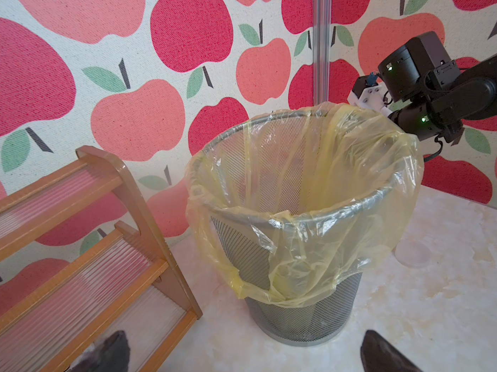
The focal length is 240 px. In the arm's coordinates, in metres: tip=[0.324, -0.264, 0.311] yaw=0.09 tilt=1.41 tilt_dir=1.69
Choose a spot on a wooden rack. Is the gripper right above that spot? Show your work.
Wooden rack: at (8, 364)
Going straight down, the gripper lands: below the image
Error right in the image ~ -0.302 m
Error up in the image ~ 0.071 m
Image right, in the arm's axes = (cos(yaw), sin(yaw)) = (cos(0.09), sin(0.09)) = (0.996, 0.090)
Image up, in the arm's axes = (-sin(yaw), cos(yaw)) = (-0.090, 0.996)
Move = error right * image right + error up * image up = -0.302 * (0.996, 0.090) + 0.071 * (-0.090, 0.996) = (-0.307, 0.044) m
Goal = tip + move = (0.324, -0.264) + (-0.307, 0.044) = (0.017, -0.220) m
Length of the move = sqrt((-0.307)**2 + 0.044**2) = 0.310 m
Lined up (within 0.02 m)? 0.310 >= 0.02, so no
